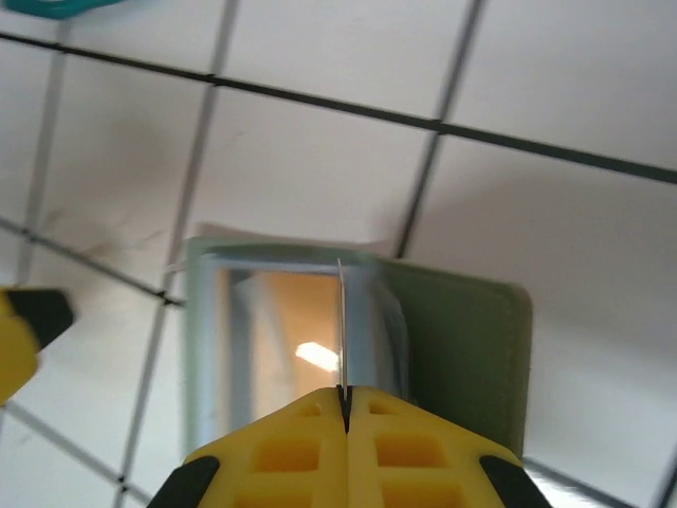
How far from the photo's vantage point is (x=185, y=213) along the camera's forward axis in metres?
0.188

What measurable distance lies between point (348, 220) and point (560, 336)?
0.270 feet

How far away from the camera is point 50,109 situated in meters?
0.217

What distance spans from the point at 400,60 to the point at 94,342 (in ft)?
0.645

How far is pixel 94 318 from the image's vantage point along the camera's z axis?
0.694 ft

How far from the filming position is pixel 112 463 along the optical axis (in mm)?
211

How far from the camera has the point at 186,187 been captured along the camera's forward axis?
0.187 meters

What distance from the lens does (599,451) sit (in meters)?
0.131

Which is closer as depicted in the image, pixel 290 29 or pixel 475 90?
pixel 475 90

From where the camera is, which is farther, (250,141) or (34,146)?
(34,146)

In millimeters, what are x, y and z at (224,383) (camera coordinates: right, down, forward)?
(-46, 51, 170)

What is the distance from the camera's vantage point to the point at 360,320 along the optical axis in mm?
133

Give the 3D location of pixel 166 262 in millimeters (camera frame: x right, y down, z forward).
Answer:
(-79, 2, 192)

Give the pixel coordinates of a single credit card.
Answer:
[341, 318]

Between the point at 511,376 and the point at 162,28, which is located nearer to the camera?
the point at 511,376

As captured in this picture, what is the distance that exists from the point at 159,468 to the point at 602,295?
0.667ft

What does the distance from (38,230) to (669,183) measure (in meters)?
0.280

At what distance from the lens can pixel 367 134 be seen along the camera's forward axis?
155mm
